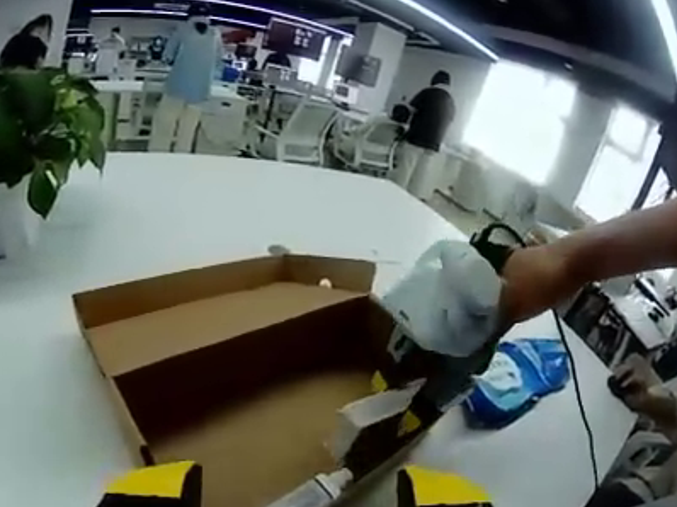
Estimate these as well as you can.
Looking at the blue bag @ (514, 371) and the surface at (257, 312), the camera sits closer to the surface at (257, 312).
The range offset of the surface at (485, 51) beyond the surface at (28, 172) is 4048mm.
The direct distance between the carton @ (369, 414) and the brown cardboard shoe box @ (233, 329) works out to 139mm.
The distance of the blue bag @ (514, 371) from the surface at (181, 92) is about 2670mm.
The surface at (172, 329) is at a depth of 303mm.
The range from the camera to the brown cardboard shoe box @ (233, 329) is 302mm.
